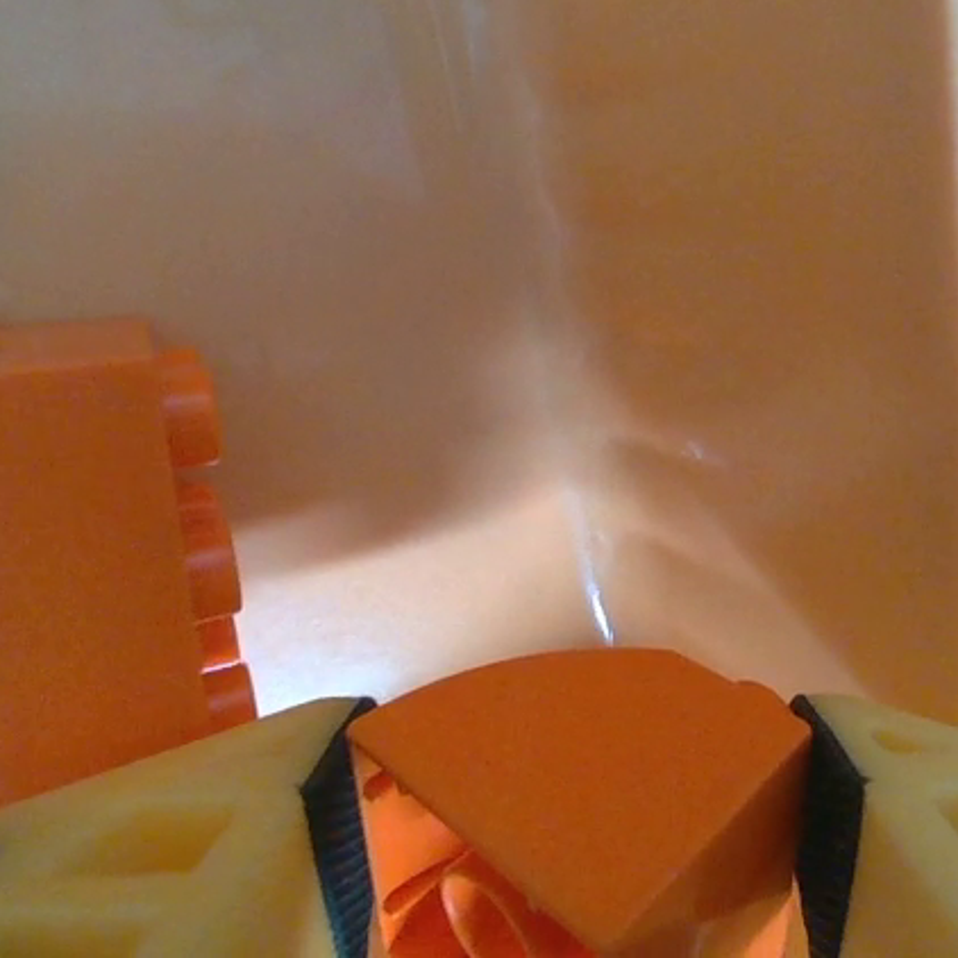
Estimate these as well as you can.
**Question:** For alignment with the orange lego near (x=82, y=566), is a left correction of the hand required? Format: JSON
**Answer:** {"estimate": true}

